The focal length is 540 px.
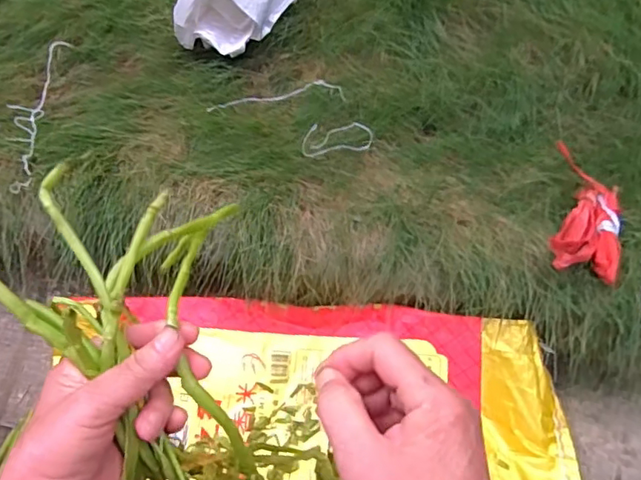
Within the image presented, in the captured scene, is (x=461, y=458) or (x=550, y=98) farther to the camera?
(x=550, y=98)

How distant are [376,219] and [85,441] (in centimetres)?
54.6

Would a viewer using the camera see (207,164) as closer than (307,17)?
Yes

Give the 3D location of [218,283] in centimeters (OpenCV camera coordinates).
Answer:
(-14.5, 6.1, 74.9)

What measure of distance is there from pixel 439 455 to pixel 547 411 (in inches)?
22.54

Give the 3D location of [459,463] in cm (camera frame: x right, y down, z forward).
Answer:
(6.4, 10.5, 26.4)

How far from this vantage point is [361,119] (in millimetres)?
894

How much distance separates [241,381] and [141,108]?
1.573 feet

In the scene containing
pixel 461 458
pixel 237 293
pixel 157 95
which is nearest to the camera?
pixel 461 458

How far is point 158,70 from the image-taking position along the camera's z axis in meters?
0.948

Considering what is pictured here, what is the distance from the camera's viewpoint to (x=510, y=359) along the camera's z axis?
0.757 metres

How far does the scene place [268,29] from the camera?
37.63 inches

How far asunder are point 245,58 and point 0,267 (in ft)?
1.726

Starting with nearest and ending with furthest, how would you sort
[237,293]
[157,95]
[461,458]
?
[461,458] < [237,293] < [157,95]

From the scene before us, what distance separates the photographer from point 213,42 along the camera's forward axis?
91.3cm

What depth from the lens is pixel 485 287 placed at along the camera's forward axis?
737mm

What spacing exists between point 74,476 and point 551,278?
2.049 feet

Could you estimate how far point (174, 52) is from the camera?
3.122 ft

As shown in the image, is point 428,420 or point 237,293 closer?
point 428,420

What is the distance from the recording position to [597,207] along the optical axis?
31.49 inches

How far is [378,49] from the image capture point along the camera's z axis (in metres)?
0.987

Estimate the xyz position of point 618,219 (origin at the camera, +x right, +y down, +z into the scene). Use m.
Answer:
(0.399, -0.027, 0.791)

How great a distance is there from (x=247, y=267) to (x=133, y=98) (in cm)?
39.0
